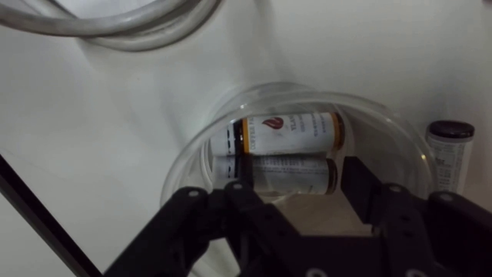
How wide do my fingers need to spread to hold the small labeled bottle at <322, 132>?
Side to side, the width of the small labeled bottle at <322, 132> is about 2.3 centimetres.
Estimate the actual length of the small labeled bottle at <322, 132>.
From one end to the other, the small labeled bottle at <322, 132> is roughly 7.8 centimetres.
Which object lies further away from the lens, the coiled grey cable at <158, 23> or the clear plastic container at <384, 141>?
Looking at the coiled grey cable at <158, 23> and the clear plastic container at <384, 141>, the one further back is the clear plastic container.
